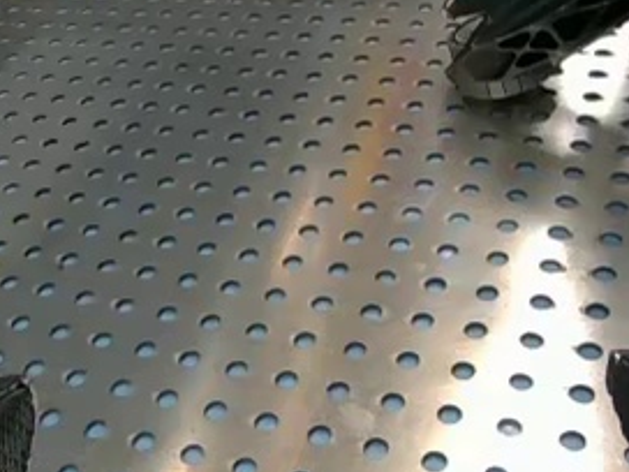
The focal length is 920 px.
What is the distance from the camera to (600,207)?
0.287 metres

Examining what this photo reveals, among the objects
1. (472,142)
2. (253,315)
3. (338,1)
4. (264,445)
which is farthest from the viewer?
(338,1)

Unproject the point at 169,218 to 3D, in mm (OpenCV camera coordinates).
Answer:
(-49, -5, 308)

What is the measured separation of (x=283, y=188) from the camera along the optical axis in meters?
0.312

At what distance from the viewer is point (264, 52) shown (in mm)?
387

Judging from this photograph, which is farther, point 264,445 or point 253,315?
point 253,315

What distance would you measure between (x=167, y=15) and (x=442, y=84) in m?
0.147

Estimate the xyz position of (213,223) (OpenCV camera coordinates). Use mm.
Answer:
(-34, -4, 303)

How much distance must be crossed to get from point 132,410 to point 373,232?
0.311 feet

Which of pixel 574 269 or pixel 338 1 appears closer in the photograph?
pixel 574 269

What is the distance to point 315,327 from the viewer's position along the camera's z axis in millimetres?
262

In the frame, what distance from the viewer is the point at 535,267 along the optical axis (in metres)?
0.272

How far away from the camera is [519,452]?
0.224 m

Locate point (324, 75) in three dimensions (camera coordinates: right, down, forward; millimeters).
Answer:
(4, -63, 363)

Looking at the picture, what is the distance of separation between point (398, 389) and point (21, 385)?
156 millimetres

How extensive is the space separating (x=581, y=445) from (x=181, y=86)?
219 mm

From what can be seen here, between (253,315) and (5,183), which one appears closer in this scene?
(253,315)

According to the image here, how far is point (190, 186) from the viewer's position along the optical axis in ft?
1.051

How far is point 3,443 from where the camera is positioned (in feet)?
0.301

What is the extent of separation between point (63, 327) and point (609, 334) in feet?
0.517

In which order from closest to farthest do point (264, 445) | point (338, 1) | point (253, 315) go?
point (264, 445)
point (253, 315)
point (338, 1)

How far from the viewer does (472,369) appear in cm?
24.6

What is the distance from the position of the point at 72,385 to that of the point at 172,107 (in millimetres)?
142
